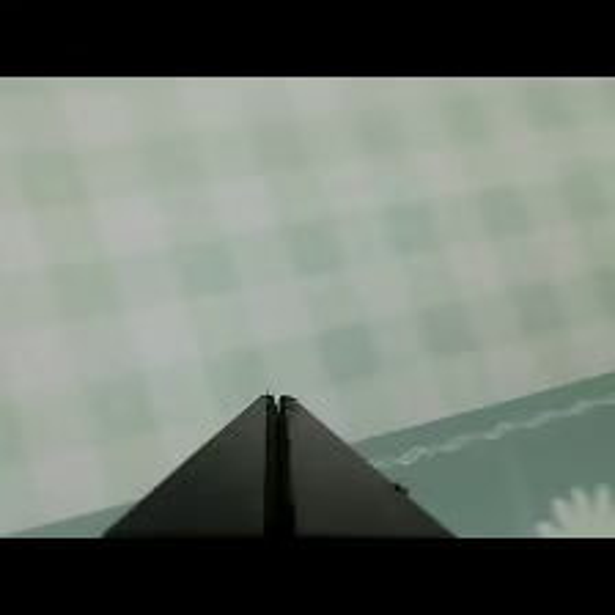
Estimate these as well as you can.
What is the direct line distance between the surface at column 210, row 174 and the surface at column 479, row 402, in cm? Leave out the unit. 24.4
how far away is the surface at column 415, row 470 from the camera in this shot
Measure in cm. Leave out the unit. 44.4
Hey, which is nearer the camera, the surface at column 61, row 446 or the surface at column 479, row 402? surface at column 61, row 446
